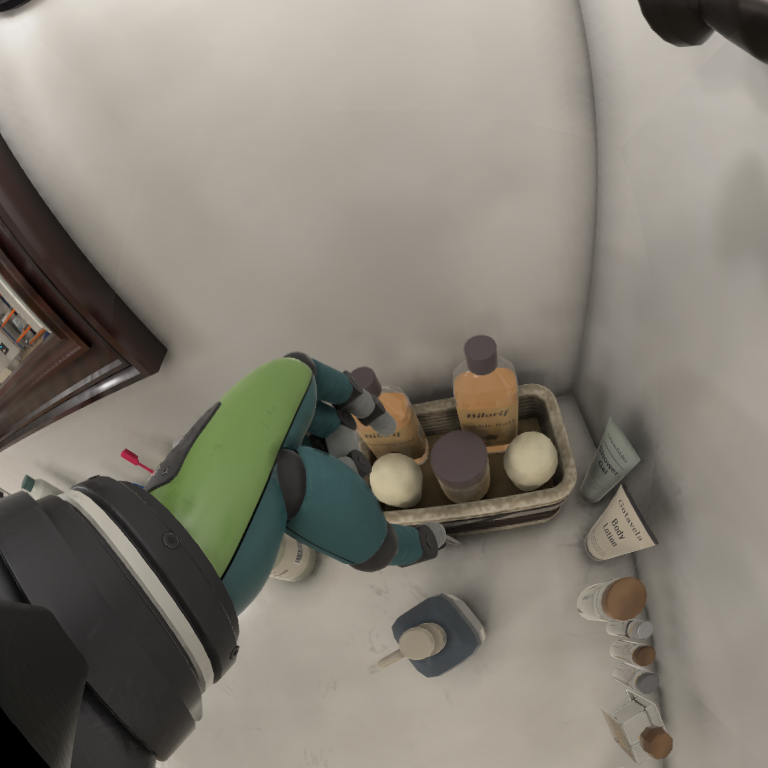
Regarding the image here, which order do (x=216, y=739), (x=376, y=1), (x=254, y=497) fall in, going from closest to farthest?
(x=254, y=497) → (x=376, y=1) → (x=216, y=739)

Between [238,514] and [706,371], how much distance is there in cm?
25.9

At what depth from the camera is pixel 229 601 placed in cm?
6.1

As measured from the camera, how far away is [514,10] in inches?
4.71

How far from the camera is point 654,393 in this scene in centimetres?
23.1

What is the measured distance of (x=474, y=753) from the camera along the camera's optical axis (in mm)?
217

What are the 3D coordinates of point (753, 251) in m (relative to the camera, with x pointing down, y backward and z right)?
(-0.065, -0.092, 0.180)

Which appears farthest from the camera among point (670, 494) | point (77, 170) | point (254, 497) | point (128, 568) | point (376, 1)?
point (670, 494)

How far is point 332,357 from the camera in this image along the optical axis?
0.364m

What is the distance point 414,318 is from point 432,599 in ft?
0.836

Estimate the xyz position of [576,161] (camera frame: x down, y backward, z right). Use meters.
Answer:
(-0.176, -0.208, 0.152)

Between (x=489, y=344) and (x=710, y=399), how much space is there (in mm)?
175

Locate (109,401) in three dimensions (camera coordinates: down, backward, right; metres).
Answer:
(0.025, -0.387, -0.388)

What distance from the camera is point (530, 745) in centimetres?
20.4

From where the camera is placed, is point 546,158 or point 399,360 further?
point 399,360

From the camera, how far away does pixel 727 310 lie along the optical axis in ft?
0.410

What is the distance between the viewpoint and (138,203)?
204 mm

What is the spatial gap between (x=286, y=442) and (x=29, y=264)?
33.7 centimetres

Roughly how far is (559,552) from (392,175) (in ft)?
1.356

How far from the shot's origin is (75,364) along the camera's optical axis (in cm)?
29.5

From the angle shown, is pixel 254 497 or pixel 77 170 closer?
pixel 254 497

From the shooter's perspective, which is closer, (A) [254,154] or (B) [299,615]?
(A) [254,154]

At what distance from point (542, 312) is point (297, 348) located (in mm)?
257
